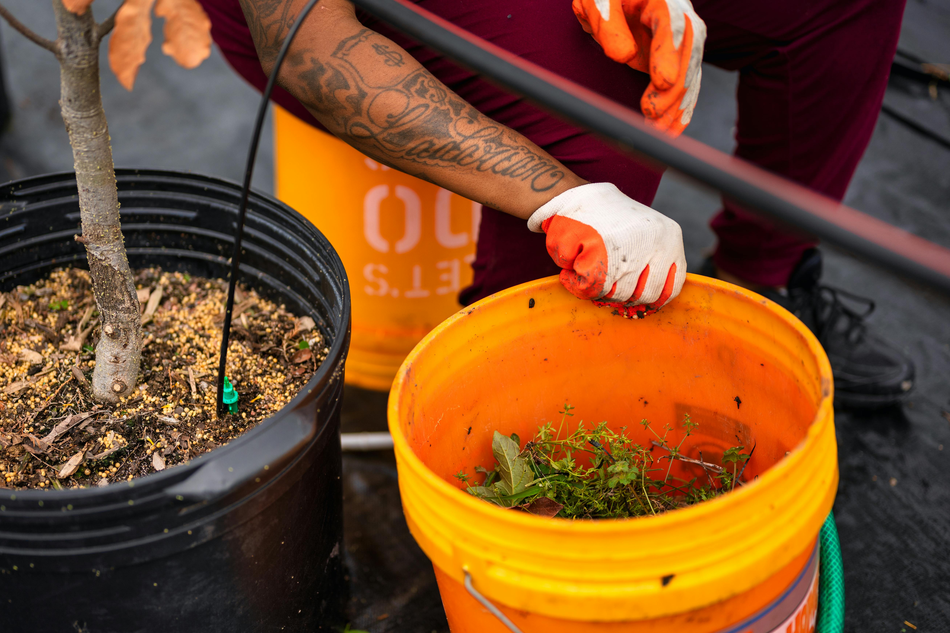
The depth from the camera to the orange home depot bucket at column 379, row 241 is 94 centimeters.
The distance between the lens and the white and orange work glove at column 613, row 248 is 64 centimeters.
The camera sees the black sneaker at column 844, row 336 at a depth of 101 centimeters.
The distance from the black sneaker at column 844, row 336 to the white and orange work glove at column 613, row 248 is 47 centimeters.
